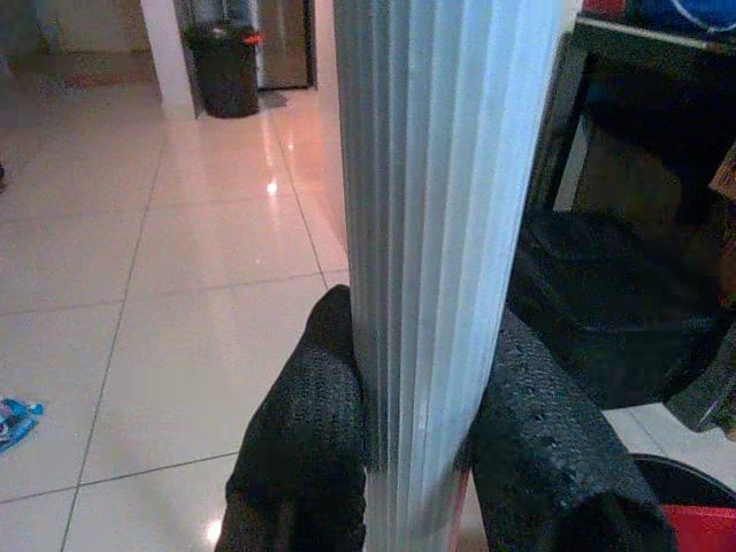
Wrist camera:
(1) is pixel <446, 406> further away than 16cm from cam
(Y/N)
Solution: N
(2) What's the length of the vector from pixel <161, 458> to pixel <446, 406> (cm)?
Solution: Somewhere around 95.5cm.
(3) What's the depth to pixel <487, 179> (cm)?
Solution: The depth is 5.4cm.
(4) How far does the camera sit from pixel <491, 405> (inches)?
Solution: It's about 2.8in away.
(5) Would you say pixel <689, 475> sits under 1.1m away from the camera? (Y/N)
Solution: Y
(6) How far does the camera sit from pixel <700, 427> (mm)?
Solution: The camera is 932mm from pixel <700, 427>.
